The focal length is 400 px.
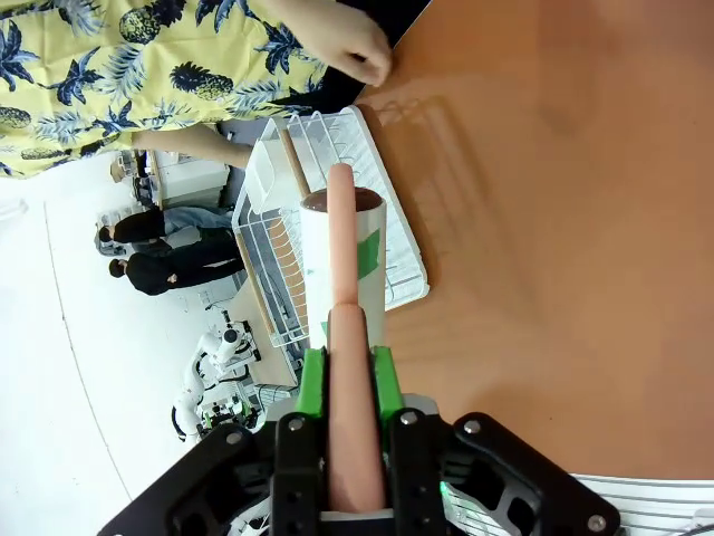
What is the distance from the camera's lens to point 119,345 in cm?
415.8

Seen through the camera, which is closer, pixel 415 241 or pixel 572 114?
pixel 572 114

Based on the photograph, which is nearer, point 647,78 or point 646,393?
point 647,78

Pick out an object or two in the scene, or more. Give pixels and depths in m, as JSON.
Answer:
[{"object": "dish rack", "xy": [404, 252], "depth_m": 0.598}, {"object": "lint roller", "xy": [344, 269], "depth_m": 0.168}, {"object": "counter", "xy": [557, 222], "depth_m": 0.364}]

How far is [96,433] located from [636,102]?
5192 millimetres

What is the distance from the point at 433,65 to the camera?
0.435 metres

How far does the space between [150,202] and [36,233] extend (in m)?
1.579

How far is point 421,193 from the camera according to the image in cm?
52.9

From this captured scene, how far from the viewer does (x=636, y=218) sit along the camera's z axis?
28.9cm

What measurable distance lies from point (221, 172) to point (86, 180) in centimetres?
189.7

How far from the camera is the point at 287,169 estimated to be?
1.855ft

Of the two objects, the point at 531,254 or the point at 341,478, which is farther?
the point at 531,254

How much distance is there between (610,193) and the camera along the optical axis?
0.304 meters

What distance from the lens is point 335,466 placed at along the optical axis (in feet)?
0.336

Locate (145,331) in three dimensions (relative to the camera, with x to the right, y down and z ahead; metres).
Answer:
(-2.549, 0.670, 4.375)

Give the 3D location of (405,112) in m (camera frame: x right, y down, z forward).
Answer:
(0.063, -0.215, 0.504)

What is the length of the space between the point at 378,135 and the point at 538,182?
0.274 meters

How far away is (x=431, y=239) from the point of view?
0.541 metres
